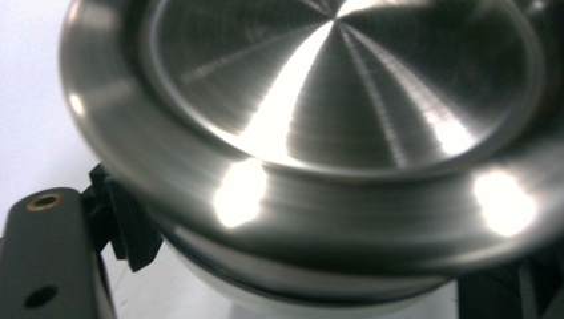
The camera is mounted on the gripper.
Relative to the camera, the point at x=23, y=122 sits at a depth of 21.7 centimetres.
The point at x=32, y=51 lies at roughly 25.4 centimetres from the camera.
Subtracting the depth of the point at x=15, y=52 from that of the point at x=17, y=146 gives -4.4 centimetres.
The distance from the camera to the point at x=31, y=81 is 23.6 centimetres.
